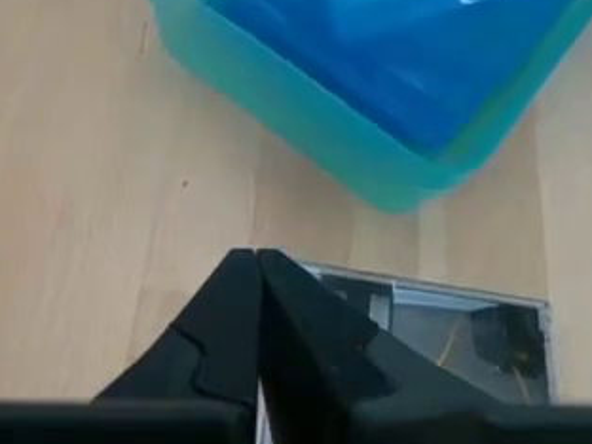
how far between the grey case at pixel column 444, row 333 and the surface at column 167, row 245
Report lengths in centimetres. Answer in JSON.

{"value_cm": 13.0}

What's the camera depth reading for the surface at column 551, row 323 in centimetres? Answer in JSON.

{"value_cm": 30.1}

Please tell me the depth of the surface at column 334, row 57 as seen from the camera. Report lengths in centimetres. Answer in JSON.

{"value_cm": 31.4}

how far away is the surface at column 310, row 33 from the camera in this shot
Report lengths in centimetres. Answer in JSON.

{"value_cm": 31.6}

